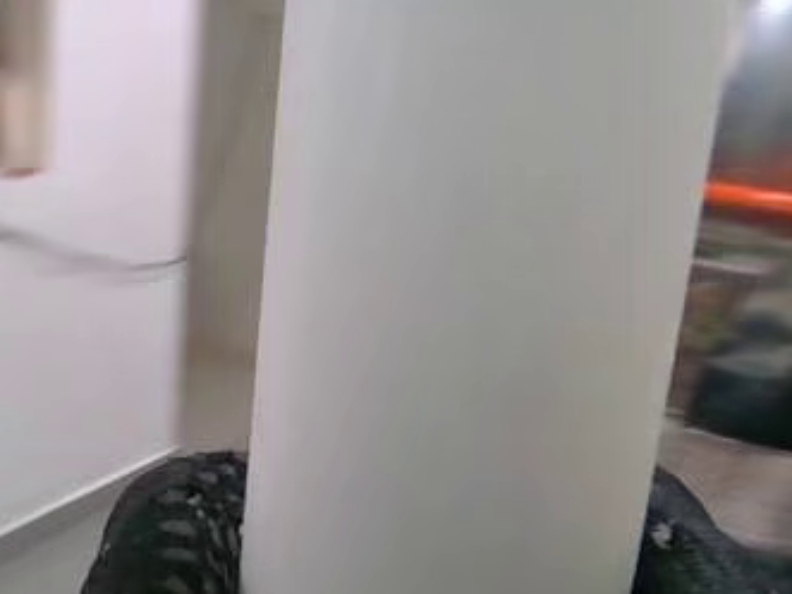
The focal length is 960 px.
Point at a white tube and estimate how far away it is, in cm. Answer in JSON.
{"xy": [506, 27], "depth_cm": 5.9}
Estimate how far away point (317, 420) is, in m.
0.066
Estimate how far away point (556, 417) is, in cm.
6.3
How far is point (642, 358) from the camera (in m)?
0.065
